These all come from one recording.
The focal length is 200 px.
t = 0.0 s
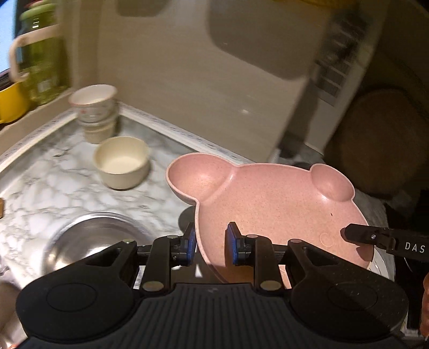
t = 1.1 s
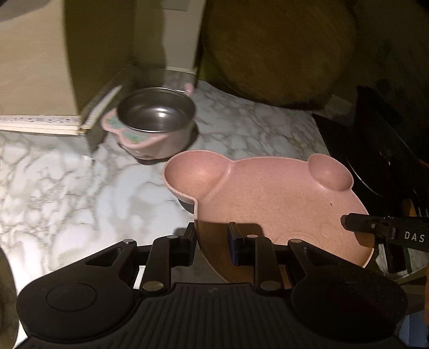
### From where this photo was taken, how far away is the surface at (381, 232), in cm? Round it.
13

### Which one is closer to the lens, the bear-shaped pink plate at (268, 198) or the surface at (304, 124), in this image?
bear-shaped pink plate at (268, 198)

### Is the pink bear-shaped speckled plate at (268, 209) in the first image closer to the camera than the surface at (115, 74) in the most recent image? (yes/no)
yes

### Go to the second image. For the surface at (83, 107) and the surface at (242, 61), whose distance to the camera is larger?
surface at (242, 61)

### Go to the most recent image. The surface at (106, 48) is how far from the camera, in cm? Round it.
26

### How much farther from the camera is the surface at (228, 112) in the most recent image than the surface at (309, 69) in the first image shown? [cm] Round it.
19

